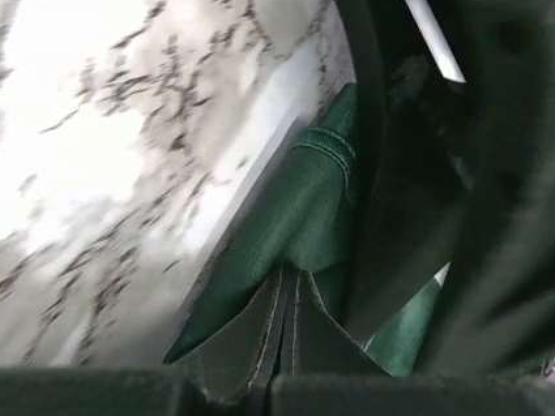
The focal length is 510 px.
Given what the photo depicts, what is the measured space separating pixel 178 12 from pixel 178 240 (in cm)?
5.3

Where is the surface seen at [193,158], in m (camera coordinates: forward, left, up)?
(0.127, 0.020, 0.012)

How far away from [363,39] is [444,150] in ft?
0.128

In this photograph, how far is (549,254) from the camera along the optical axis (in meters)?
0.124

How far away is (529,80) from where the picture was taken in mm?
90

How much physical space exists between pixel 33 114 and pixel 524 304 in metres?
0.124

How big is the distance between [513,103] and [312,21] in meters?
0.078

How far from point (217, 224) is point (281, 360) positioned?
0.196 ft

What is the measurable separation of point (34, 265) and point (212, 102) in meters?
0.056

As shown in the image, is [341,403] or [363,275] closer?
[341,403]

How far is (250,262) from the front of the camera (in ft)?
0.445

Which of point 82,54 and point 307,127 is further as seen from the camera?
point 307,127

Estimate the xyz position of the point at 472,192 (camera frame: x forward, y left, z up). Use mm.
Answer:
(118, -46, 4)

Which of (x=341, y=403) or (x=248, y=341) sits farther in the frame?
(x=248, y=341)

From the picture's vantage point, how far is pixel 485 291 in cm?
12.4

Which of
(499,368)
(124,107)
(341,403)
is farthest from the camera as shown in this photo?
(499,368)

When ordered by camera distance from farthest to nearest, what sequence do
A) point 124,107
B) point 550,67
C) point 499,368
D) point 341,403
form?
point 499,368
point 124,107
point 550,67
point 341,403

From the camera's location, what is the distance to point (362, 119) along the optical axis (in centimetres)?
15.9

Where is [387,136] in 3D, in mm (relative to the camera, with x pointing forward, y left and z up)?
(147, -32, 21)

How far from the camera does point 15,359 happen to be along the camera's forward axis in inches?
3.94

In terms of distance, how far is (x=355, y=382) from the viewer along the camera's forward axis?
33mm

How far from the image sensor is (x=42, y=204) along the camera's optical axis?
0.330ft

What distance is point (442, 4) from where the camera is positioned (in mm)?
125
